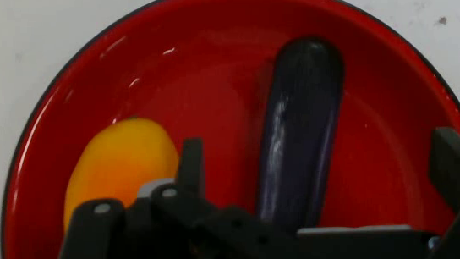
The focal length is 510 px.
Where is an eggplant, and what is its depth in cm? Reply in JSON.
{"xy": [299, 131], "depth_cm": 25.2}
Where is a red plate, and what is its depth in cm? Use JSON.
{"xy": [198, 57], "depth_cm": 30.5}
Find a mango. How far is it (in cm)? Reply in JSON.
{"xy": [117, 162], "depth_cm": 25.0}
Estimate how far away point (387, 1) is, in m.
0.313
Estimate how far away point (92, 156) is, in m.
0.254
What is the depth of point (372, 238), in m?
0.115
